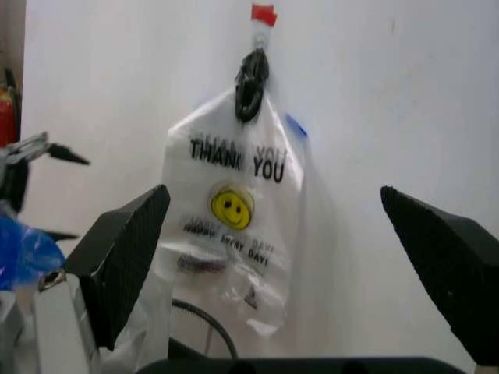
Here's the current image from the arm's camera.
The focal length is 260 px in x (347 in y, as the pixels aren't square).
The width across the yellow smiley located at (232, 202) works out to 10 centimetres.
